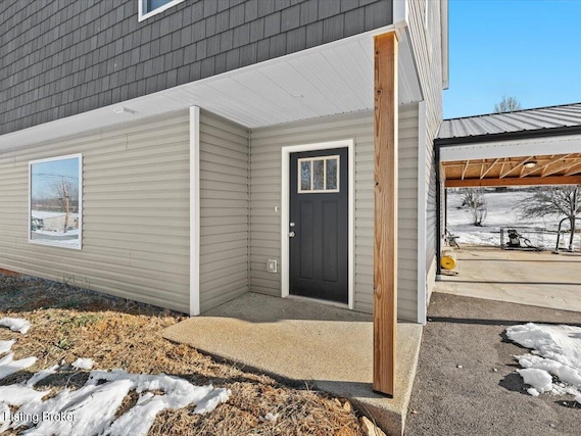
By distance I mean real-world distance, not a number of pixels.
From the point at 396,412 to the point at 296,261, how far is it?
2.53 metres

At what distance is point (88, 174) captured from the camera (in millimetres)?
4783

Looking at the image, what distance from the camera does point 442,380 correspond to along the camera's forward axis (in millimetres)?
2430

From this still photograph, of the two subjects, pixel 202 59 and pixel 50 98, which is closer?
pixel 202 59

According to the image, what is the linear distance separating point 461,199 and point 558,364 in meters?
26.6

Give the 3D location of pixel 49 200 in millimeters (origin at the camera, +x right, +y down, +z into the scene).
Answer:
(-4224, -303, 5239)

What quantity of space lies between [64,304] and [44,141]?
322 centimetres

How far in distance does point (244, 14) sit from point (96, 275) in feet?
13.9

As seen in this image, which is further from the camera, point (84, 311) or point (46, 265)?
point (46, 265)

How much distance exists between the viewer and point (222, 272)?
4.05 meters

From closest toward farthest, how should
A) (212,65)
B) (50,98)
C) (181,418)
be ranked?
(181,418)
(212,65)
(50,98)

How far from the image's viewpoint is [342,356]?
8.57 feet

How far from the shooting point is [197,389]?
2.20 metres

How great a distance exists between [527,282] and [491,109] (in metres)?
24.2

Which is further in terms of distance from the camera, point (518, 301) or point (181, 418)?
point (518, 301)

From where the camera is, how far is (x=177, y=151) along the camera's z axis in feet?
12.6

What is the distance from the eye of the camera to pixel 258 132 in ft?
14.7

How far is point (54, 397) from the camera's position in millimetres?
2147

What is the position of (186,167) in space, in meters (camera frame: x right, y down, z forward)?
(-1.30, -0.62, 3.73)

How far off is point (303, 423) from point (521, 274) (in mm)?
6167

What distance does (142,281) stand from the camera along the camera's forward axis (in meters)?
4.16

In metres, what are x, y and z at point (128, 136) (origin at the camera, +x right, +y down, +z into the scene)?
(-2.35, -1.18, 4.32)

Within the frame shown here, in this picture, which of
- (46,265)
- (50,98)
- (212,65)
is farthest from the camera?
(46,265)
